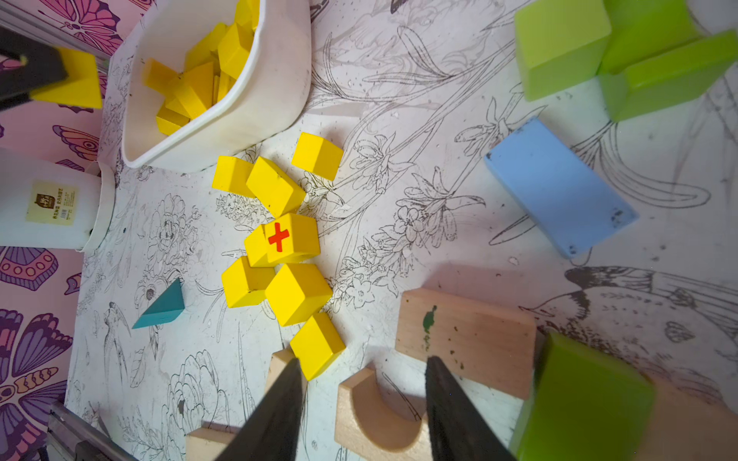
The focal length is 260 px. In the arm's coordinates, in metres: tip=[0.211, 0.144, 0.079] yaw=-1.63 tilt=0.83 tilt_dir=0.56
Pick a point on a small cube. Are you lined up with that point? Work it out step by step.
Small cube: at (316, 344)
Going straight down, the gripper lands at: (410, 347)
Gap right in the image ≈ -0.075 m
Gap up in the image ≈ -0.011 m
Image right, in the arm's axes = (cos(yaw), sin(yaw)) = (cos(-1.63), sin(-1.63)) = (-0.059, -0.998)
Image up, in the arm's axes = (-sin(yaw), cos(yaw)) = (0.998, -0.059)
Move = gap right × image right + gap up × image up = -0.075 × (-0.059, -0.998) + (-0.011) × (0.998, -0.059) = (-0.007, 0.075) m
Target = tip + move = (0.211, 0.144) + (-0.007, 0.075) = (0.204, 0.219) m
Length of the move = √((-0.007)² + 0.075²) = 0.075 m
Lined up (within 0.02 m)? 0.075 ≥ 0.02, so no
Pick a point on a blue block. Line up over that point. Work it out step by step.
Blue block: at (575, 207)
Going straight down, the gripper lands at: (410, 347)
Gap right in the image ≈ 0.073 m
Gap up in the image ≈ 0.061 m
Image right, in the arm's axes = (cos(yaw), sin(yaw)) = (cos(-1.63), sin(-1.63)) = (-0.059, -0.998)
Image up, in the arm's axes = (-sin(yaw), cos(yaw)) = (0.998, -0.059)
Move = gap right × image right + gap up × image up = 0.073 × (-0.059, -0.998) + 0.061 × (0.998, -0.059) = (0.057, -0.076) m
Target = tip + move = (0.211, 0.144) + (0.057, -0.076) = (0.268, 0.068) m
Length of the move = √(0.057² + (-0.076)²) = 0.095 m
Lined up before the move (within 0.02 m)? 0.095 ≥ 0.02, so no
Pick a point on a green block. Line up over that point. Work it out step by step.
Green block: at (582, 420)
Going straight down, the gripper lands at: (410, 347)
Gap right in the image ≈ 0.066 m
Gap up in the image ≈ -0.015 m
Image right, in the arm's axes = (cos(yaw), sin(yaw)) = (cos(-1.63), sin(-1.63)) = (-0.059, -0.998)
Image up, in the arm's axes = (-sin(yaw), cos(yaw)) = (0.998, -0.059)
Move = gap right × image right + gap up × image up = 0.066 × (-0.059, -0.998) + (-0.015) × (0.998, -0.059) = (-0.019, -0.065) m
Target = tip + move = (0.211, 0.144) + (-0.019, -0.065) = (0.192, 0.079) m
Length of the move = √((-0.019)² + (-0.065)²) = 0.068 m
Lined up before the move (within 0.02 m)? 0.068 ≥ 0.02, so no
